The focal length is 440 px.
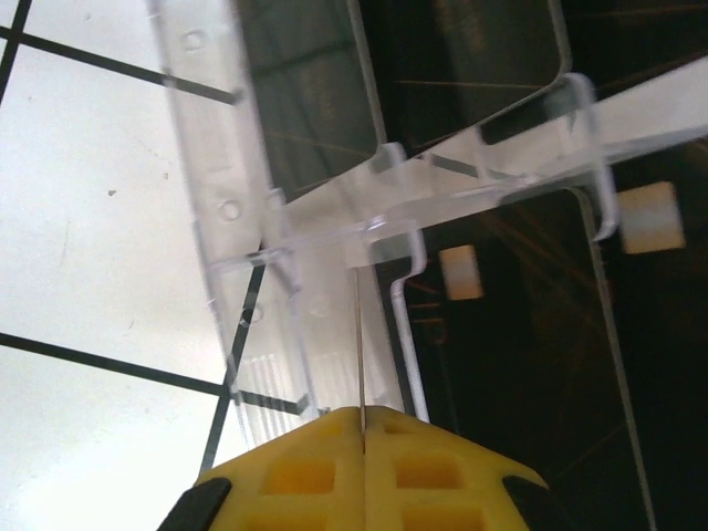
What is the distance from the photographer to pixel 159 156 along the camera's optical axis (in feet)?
0.50

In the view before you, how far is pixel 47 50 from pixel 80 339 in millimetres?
100

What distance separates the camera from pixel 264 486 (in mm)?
63

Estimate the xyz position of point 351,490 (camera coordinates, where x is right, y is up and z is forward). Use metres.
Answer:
(0.000, -0.031, 0.060)

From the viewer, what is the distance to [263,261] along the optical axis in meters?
0.15

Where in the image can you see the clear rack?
(321, 232)

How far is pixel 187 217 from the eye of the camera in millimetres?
152

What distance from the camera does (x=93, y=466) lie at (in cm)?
14.8

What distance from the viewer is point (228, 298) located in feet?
0.50

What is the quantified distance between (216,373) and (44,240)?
0.07 meters

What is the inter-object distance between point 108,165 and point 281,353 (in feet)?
0.29

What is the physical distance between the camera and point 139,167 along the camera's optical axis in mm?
151

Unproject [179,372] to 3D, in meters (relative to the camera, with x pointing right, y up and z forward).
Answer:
(-0.060, -0.035, 0.151)

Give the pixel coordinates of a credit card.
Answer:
[361, 354]

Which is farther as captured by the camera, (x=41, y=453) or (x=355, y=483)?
(x=41, y=453)

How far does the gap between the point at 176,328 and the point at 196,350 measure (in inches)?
0.41

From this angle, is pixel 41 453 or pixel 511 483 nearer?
pixel 511 483

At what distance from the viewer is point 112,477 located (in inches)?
5.83
